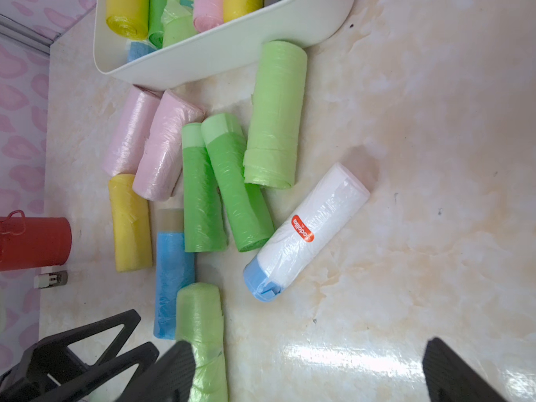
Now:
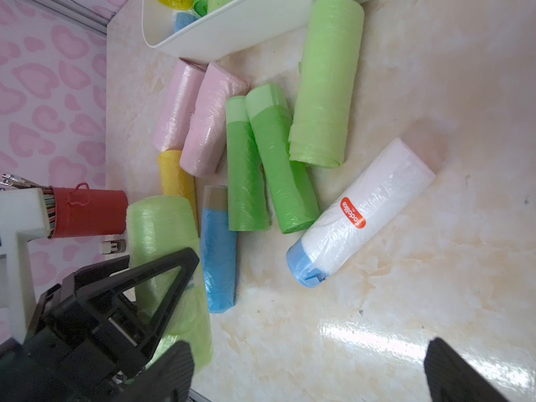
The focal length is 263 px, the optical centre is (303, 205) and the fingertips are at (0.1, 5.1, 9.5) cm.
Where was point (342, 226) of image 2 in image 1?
[293, 241]
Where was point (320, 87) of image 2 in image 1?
[271, 118]
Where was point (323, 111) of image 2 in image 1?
[274, 139]
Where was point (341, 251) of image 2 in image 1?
[294, 264]
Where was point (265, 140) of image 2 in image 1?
[221, 164]
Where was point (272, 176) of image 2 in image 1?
[228, 198]
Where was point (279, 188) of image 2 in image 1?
[235, 209]
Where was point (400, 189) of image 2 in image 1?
[341, 206]
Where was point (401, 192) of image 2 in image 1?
[342, 209]
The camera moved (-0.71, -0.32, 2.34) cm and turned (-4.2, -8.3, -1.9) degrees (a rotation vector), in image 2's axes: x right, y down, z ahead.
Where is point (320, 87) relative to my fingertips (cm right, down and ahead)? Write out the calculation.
In image 1: (271, 118)
Lens distortion: small
Without the rotation = (271, 118) rotated by (4.2, 8.3, 1.9) degrees = (312, 96)
Shift in y = 96 − 87 = 9 px, too small to triangulate
Estimated depth ≈ 23.3 cm
Right of the camera ≈ 1.5 cm
Down from the camera ≈ -9.8 cm
From the fingertips = (right, down, depth) − fingertips = (1.5, -9.8, 23.3) − (0.1, 5.1, 9.5) = (1.4, -14.9, 13.8) cm
Between the fingers? no
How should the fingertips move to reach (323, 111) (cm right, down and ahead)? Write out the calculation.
In image 1: (274, 139)
Lens distortion: small
Without the rotation = (274, 139) rotated by (4.2, 8.3, 1.9) degrees = (315, 118)
Shift in x = 315 − 323 = -8 px, too small to triangulate
Estimated depth ≈ 23.3 cm
Right of the camera ≈ 1.7 cm
Down from the camera ≈ -7.8 cm
From the fingertips = (right, down, depth) − fingertips = (1.7, -7.8, 23.3) − (0.1, 5.1, 9.5) = (1.6, -12.9, 13.8) cm
Between the fingers? no
